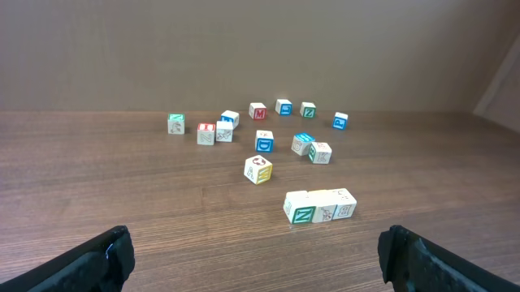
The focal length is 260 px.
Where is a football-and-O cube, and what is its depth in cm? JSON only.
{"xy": [206, 128], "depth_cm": 47.8}
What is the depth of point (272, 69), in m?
0.624
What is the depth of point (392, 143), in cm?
60.0
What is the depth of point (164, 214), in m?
0.326
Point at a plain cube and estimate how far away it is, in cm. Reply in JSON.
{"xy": [224, 126], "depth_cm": 49.0}
